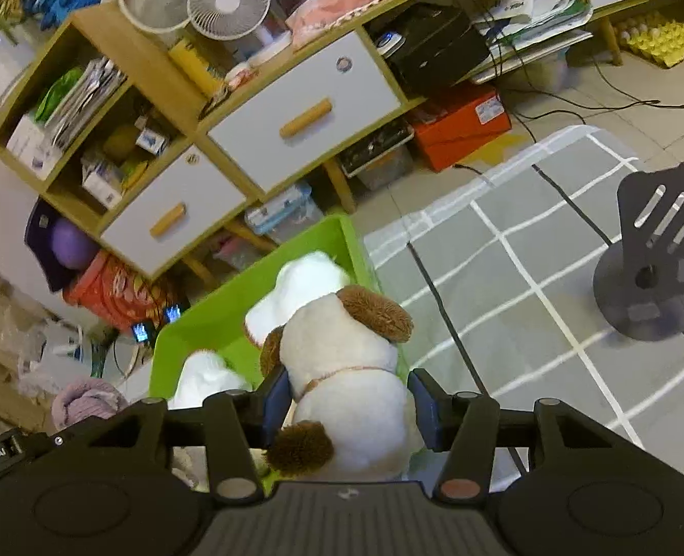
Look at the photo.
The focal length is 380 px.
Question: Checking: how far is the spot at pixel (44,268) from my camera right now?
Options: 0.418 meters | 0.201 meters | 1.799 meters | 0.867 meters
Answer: 0.867 meters

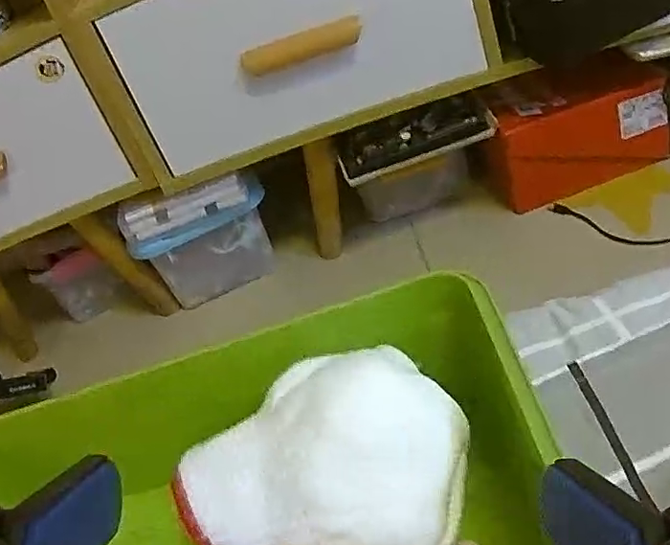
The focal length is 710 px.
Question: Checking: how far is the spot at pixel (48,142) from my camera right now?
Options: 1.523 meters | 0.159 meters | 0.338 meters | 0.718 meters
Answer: 0.718 meters

